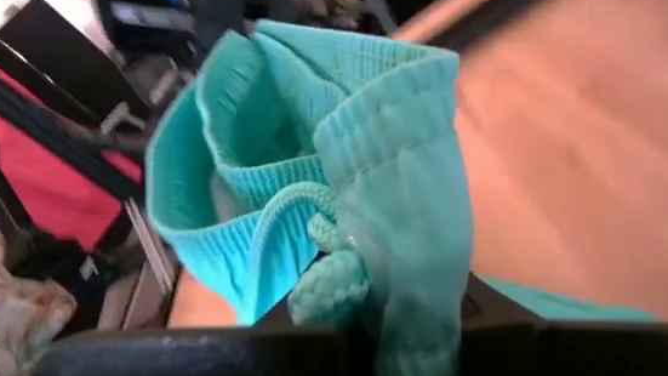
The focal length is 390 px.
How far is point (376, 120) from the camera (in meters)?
0.067

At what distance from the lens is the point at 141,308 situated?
0.606 metres

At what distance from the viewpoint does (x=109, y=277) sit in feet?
2.478

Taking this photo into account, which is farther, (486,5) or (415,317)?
(486,5)

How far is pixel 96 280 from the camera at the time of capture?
75.1 cm

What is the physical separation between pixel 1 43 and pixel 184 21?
119.34 inches

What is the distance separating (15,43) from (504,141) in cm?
313.8

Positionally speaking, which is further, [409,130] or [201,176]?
[201,176]

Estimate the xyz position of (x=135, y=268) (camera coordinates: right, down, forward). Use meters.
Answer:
(-0.368, 0.149, 0.728)

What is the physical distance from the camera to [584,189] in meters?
0.301

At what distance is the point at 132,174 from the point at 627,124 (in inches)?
25.00

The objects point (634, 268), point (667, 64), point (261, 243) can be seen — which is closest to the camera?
point (261, 243)

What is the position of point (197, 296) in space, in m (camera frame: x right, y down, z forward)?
(-0.188, 0.149, 0.542)

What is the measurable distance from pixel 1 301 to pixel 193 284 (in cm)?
203.8

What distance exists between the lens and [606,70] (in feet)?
1.191

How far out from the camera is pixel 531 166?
345mm

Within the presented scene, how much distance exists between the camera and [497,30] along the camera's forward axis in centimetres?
51.5

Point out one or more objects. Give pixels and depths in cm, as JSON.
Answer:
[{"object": "drawstring", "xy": [323, 265], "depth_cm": 7.2}]
